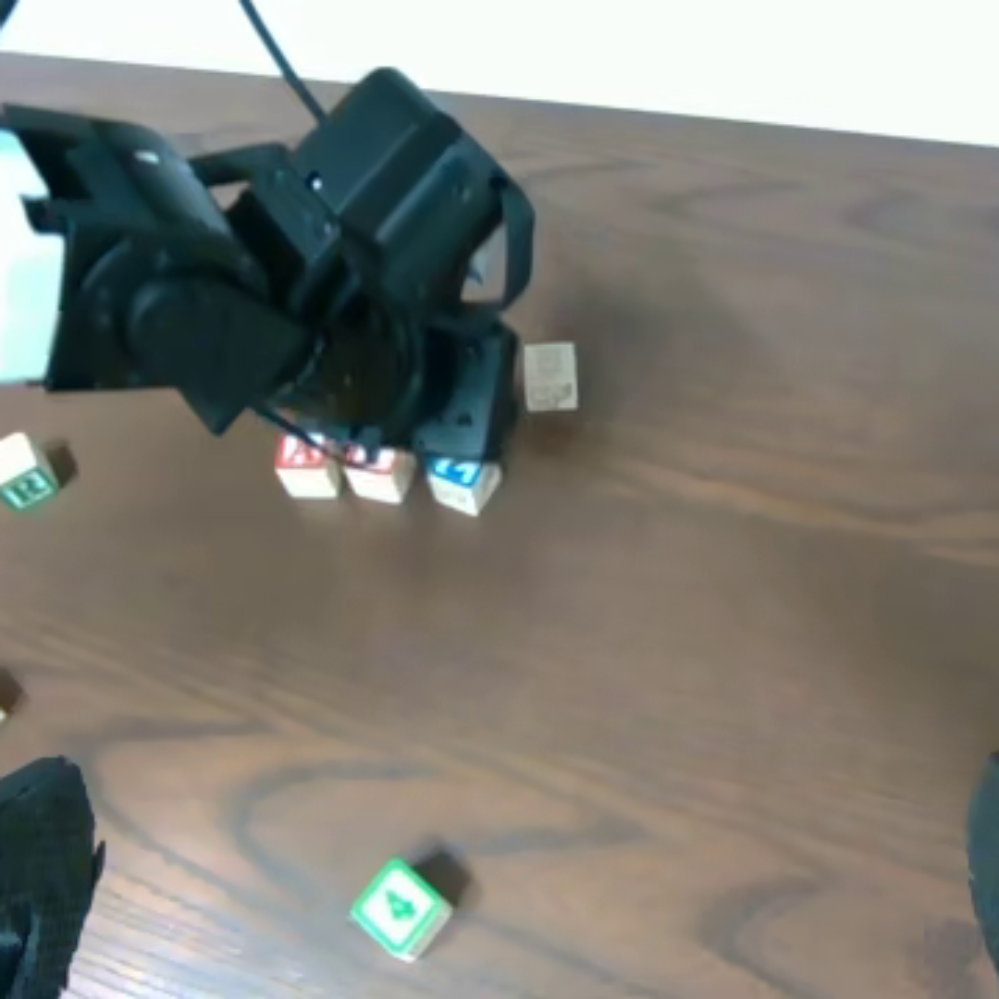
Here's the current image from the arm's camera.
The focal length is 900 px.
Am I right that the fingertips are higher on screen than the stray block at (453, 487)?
No
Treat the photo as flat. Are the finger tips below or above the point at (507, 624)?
Below
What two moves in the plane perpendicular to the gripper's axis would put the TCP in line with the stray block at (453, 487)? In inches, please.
Left 1.5 in, down 5.2 in
